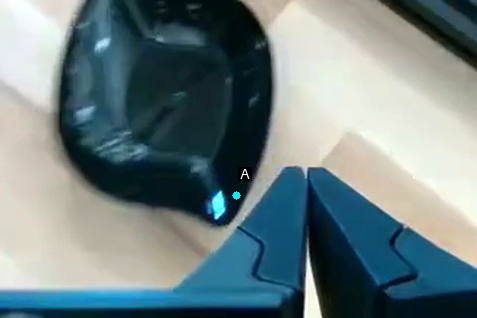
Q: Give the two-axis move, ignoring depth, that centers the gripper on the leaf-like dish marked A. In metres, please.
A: left: 0.023 meters / down: 0.034 meters
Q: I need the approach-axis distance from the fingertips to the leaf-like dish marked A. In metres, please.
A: about 0.056 meters
